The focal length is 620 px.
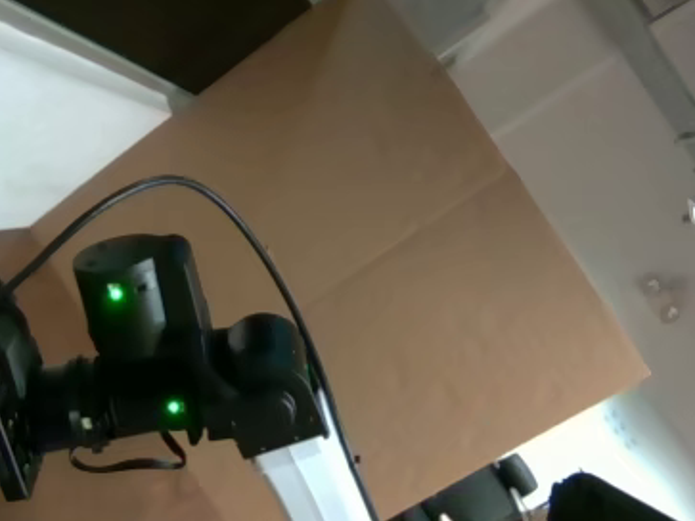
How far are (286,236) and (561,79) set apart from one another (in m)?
2.830

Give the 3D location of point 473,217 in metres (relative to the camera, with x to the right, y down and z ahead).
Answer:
(0.203, -0.070, 1.080)

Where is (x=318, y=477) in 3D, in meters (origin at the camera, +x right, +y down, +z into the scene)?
(-0.020, 0.144, 0.408)

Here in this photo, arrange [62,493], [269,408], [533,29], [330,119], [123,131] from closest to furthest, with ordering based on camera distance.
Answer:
[269,408] < [62,493] < [123,131] < [330,119] < [533,29]

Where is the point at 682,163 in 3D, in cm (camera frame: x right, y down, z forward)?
(168.9, -49.1, 349.7)

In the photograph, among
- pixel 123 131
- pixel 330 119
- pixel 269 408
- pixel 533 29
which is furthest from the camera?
pixel 533 29

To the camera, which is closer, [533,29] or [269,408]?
[269,408]

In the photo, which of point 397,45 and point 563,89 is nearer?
point 397,45

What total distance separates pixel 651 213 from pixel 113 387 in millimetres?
3614

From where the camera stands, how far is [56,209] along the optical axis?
3.624ft

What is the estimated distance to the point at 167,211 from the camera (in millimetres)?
1096

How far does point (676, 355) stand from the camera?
3.599 metres

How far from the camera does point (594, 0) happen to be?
11.273ft

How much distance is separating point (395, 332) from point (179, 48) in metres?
0.584

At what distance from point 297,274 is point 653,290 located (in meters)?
3.001

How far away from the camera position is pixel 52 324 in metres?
1.007

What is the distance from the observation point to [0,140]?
73.4 centimetres

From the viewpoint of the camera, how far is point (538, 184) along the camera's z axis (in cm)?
355.7

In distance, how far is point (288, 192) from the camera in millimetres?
1086

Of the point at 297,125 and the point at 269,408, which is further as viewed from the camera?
the point at 297,125

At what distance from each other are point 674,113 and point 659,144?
17.1 cm

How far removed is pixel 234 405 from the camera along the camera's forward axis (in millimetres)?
368

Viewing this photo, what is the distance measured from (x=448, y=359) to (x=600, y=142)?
276.9cm
